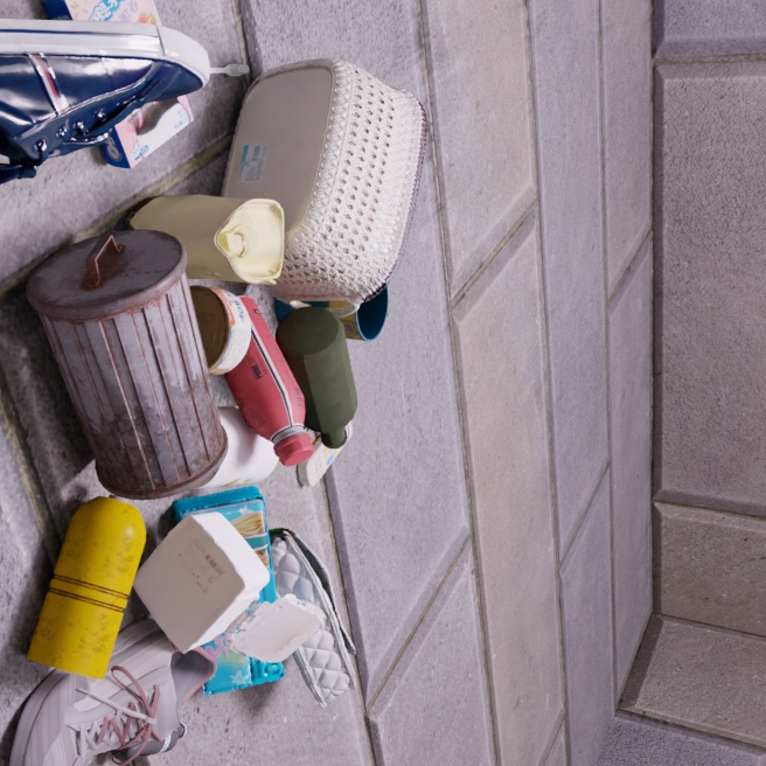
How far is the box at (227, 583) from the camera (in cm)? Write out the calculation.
Endpoints: (161, 542), (282, 662)
True size: about 16.4 cm
Apparent size = sqrt((282 - 161)^2 + (662 - 542)^2) = 170 px
Focal length: about 1070 px
Depth = focal length * true size / apparent size = 1070 * 16.4 / 170 = 103.2 cm
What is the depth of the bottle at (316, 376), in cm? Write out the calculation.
Endpoints: (292, 310), (341, 447)
True size: about 15.8 cm
Apparent size = sqrt((341 - 292)^2 + (447 - 310)^2) = 145 px
Depth = focal length * true size / apparent size = 1070 * 15.8 / 145 = 116.6 cm
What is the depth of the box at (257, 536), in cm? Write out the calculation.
Endpoints: (215, 492), (252, 686)
True size: about 20.7 cm
Apparent size = sqrt((252 - 215)^2 + (686 - 492)^2) = 197 px
Depth = focal length * true size / apparent size = 1070 * 20.7 / 197 = 112.4 cm
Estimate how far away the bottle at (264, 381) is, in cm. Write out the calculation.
Endpoints: (240, 298), (313, 447)
True size: about 16.4 cm
Apparent size = sqrt((313 - 240)^2 + (447 - 298)^2) = 166 px
Depth = focal length * true size / apparent size = 1070 * 16.4 / 166 = 105.7 cm
